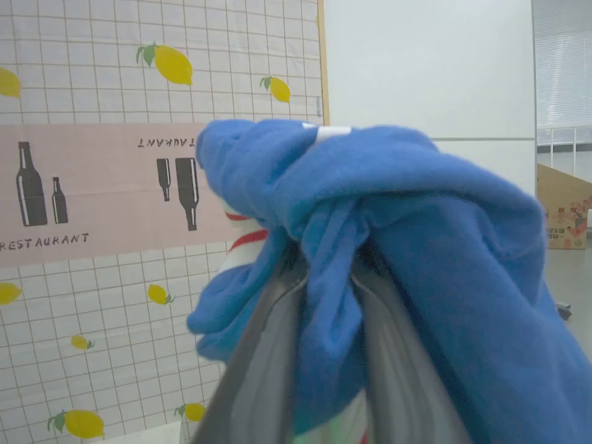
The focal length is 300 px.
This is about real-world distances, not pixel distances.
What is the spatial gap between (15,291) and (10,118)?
363 mm

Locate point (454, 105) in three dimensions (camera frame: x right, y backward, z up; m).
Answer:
(0.649, -1.167, 0.482)

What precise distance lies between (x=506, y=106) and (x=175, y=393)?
165.9 centimetres

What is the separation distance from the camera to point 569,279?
5.709ft

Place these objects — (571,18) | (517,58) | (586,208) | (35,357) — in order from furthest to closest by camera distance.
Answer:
(571,18) → (586,208) → (517,58) → (35,357)

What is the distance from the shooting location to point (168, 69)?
2.262ft

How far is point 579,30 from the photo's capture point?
8.096 feet

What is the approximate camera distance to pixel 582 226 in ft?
7.156

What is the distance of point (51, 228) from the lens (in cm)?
66.5

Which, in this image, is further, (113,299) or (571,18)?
(571,18)

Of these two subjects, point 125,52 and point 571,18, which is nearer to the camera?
point 125,52

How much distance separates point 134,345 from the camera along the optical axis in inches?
29.64

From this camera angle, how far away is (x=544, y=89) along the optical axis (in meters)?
2.697

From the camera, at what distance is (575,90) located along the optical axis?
8.488ft

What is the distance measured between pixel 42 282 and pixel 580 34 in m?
4.172

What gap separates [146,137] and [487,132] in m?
1.321

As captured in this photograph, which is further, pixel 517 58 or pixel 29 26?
pixel 517 58

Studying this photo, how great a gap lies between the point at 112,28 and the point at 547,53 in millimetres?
3648

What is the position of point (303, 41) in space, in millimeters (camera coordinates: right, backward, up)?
(18, -778, 484)

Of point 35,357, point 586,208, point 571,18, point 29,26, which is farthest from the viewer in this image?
point 571,18

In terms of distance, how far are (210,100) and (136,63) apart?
170 mm

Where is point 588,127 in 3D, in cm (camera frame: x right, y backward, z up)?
(282.4, -258.3, 91.3)

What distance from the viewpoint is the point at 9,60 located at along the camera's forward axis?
0.597m
